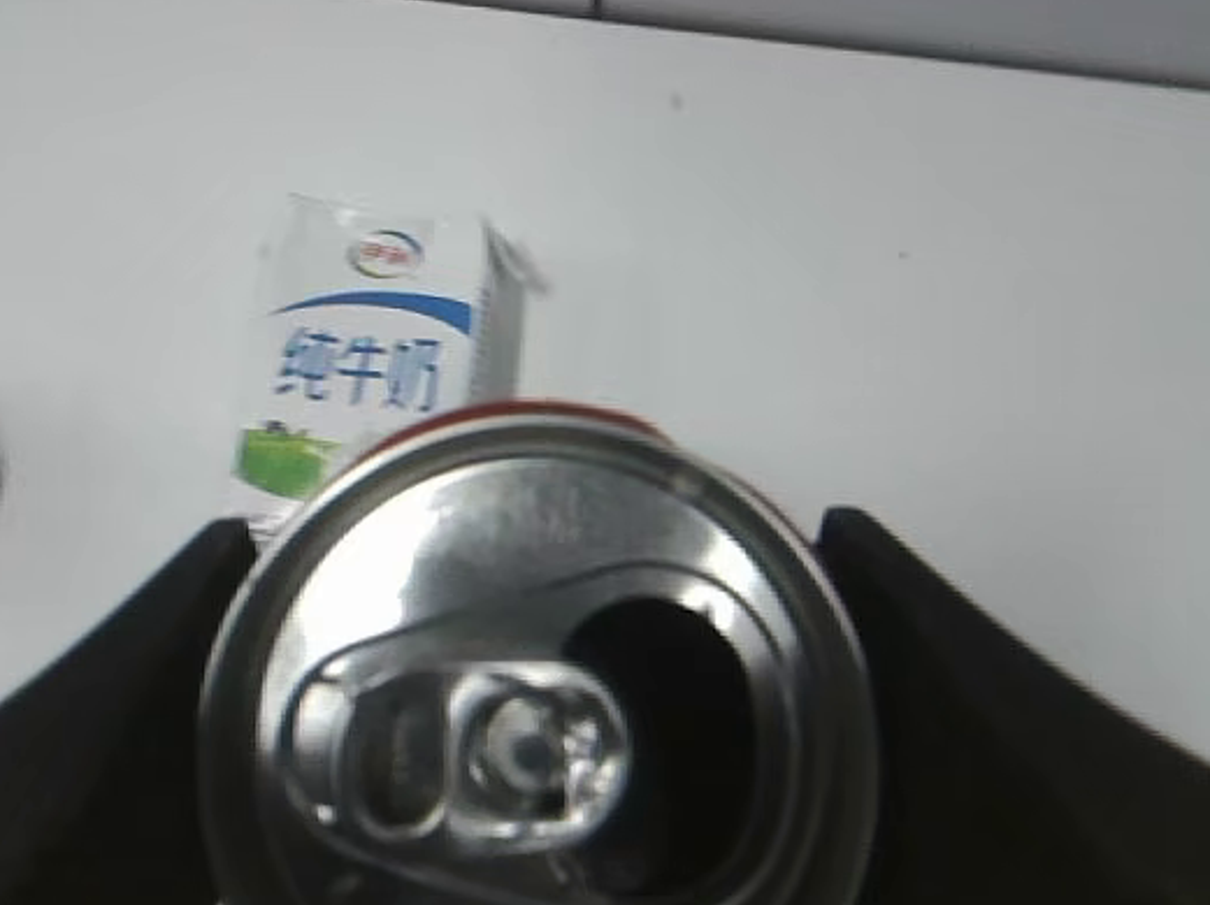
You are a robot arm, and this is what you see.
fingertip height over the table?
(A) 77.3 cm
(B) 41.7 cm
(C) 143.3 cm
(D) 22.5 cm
(D) 22.5 cm
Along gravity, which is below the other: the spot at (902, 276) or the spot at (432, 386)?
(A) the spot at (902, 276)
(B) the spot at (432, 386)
(A) the spot at (902, 276)
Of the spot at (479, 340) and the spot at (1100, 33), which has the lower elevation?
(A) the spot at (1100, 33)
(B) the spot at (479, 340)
(A) the spot at (1100, 33)
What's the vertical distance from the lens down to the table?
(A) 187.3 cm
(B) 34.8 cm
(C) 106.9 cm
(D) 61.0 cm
(B) 34.8 cm
